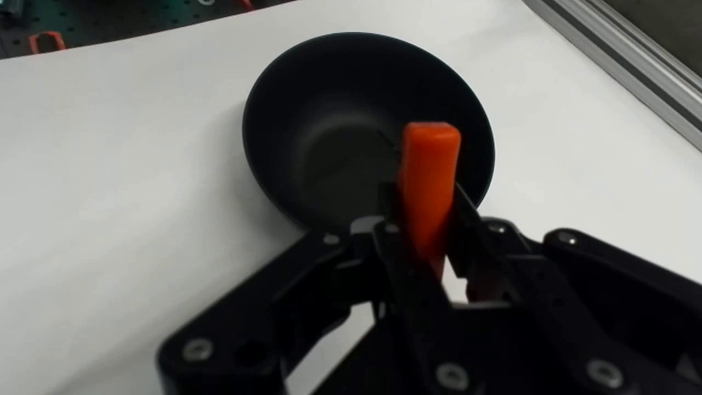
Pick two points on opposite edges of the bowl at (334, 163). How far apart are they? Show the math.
Actual size ~ 19.0 cm
Opposite edges: (244, 149), (481, 105)
Size in the image = sqrt((481 - 244)**2 + (149 - 105)**2) = 241 px
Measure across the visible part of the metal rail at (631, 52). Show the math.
Actual size ~ 7.1 cm
Opposite edges: (611, 76), (646, 35)
Size in the image = sqrt((646 - 611)**2 + (76 - 35)**2) = 54 px
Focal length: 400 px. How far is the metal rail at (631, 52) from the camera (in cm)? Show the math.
Depth = focal length * actual size / size in the image = 400 * 7.1 / 54 = 52.6 cm
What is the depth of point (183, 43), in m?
0.420
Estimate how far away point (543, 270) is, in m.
0.100
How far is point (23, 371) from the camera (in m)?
0.251
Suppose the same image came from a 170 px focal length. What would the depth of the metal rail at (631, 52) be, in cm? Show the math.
Depth = focal length * actual size / size in the image = 170 * 7.1 / 54 = 22.4 cm
